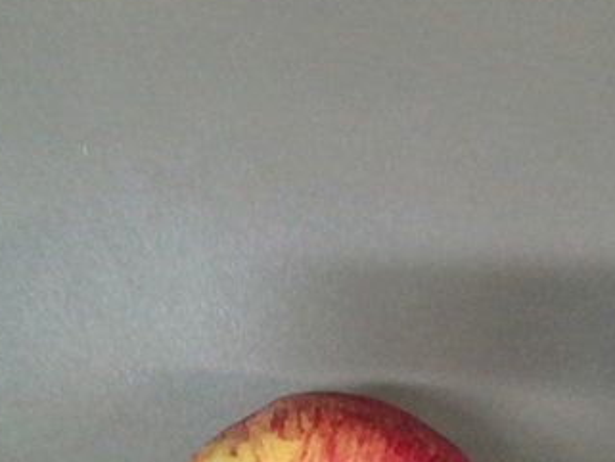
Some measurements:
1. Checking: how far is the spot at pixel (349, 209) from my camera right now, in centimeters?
20.0 centimeters
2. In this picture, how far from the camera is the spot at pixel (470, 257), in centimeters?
19.4 centimeters
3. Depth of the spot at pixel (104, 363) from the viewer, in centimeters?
20.5 centimeters
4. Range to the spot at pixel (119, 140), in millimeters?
212 millimeters
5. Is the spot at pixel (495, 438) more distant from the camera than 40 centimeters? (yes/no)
No
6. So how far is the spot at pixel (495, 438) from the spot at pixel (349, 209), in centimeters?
7.2 centimeters
